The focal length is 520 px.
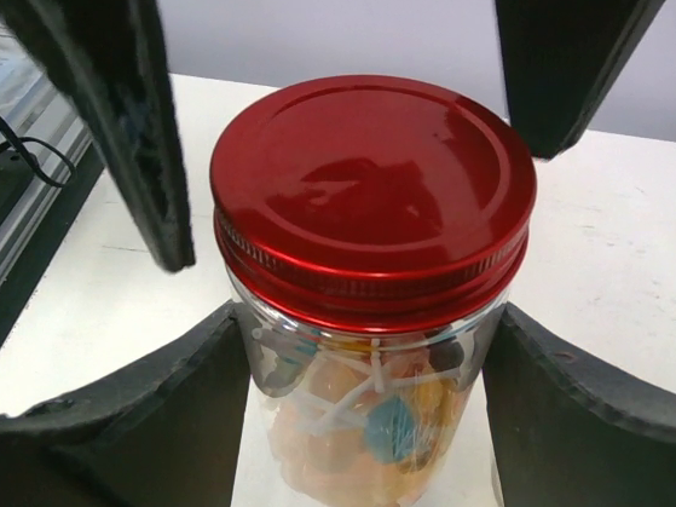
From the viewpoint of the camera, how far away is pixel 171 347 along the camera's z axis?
0.347 feet

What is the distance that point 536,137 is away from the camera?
12.3 centimetres

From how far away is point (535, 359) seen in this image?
0.097m

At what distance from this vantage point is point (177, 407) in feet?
0.283

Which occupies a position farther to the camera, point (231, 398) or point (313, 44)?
point (313, 44)

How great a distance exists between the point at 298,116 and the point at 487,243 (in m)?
0.049

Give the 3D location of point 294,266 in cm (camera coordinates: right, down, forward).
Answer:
(-0.7, 0.2, 8.2)

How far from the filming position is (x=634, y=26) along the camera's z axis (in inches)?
3.82

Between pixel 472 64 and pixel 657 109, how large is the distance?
0.246 metres

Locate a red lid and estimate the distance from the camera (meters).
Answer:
(373, 186), 0.094 meters

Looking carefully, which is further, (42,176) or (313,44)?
(313,44)

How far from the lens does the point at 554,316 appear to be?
0.374 metres

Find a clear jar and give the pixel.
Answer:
[375, 435]

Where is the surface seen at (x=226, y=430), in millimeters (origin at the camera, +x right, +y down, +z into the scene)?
(-24, 38, 114)

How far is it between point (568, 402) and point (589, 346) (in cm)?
31.4

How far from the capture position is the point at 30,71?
1.712 ft

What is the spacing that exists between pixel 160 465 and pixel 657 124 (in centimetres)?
72.0

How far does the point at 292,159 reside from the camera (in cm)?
9.9

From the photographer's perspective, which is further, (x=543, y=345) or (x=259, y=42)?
(x=259, y=42)
